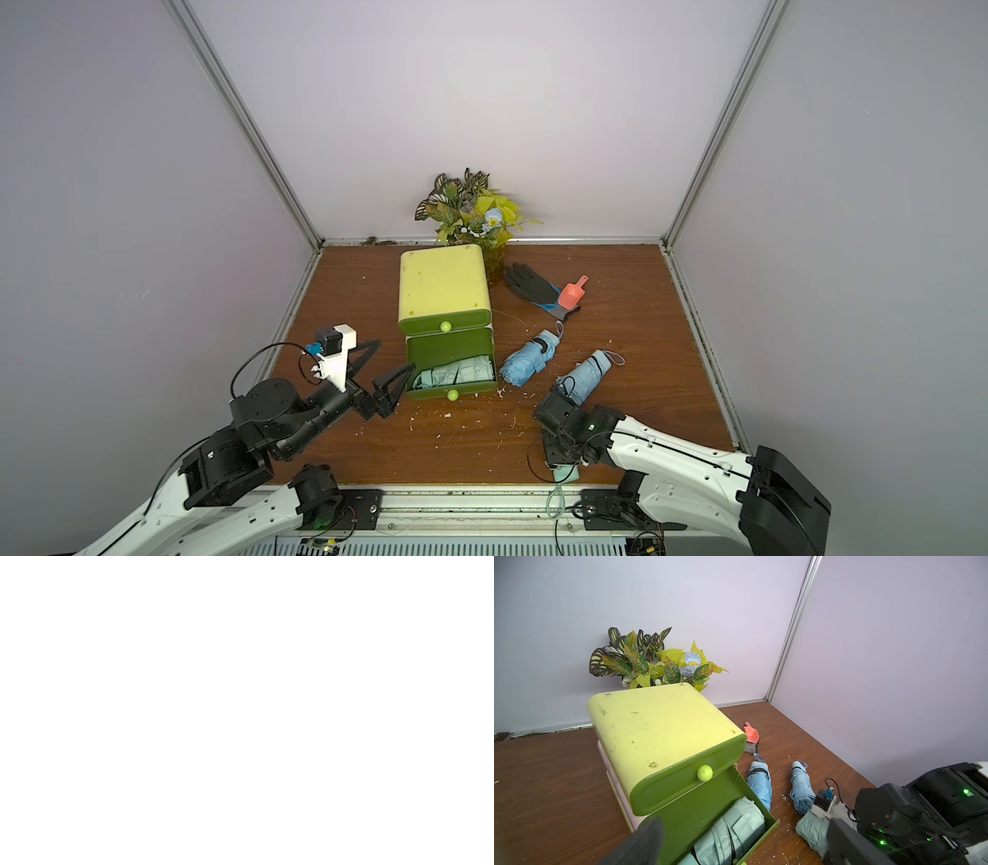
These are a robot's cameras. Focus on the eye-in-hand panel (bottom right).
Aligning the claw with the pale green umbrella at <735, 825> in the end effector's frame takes 1.1 centimeters left and 18.7 centimeters down.
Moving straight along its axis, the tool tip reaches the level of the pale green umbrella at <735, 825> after 12.7 centimeters.
